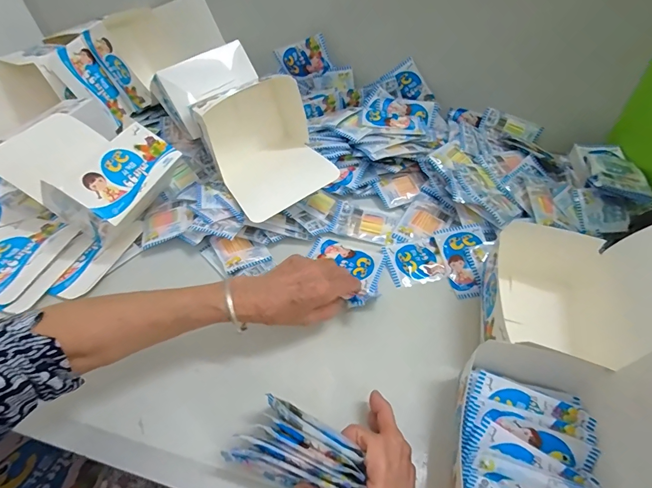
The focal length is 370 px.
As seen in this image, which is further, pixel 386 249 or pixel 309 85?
pixel 309 85

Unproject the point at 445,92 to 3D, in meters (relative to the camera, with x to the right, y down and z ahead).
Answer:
(0.238, -0.303, 0.727)

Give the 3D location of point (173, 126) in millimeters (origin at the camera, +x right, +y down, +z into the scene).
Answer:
(-272, -210, 652)

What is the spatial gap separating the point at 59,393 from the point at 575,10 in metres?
0.91

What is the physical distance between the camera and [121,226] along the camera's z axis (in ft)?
1.75

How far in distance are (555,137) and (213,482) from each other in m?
0.80

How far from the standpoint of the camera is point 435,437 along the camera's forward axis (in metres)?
0.35

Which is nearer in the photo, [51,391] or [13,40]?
[51,391]

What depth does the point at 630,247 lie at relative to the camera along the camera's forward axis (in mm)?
368

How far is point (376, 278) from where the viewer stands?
476 mm

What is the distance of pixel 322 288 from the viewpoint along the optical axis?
1.207 ft

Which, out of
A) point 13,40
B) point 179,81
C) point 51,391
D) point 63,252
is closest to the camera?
point 51,391

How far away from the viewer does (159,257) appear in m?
0.51

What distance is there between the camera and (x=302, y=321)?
0.38 metres

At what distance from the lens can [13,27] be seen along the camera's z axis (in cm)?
76.1

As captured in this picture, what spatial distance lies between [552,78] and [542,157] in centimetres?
25.1

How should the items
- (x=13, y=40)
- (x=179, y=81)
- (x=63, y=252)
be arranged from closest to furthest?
(x=63, y=252), (x=179, y=81), (x=13, y=40)

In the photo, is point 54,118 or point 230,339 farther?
point 54,118

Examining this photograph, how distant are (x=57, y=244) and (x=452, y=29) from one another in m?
0.73

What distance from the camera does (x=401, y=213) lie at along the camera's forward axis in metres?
0.55

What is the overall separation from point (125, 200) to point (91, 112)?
26.5 cm

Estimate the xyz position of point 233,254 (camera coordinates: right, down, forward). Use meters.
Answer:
(-0.126, 0.014, 0.496)

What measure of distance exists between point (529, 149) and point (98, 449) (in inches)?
26.71
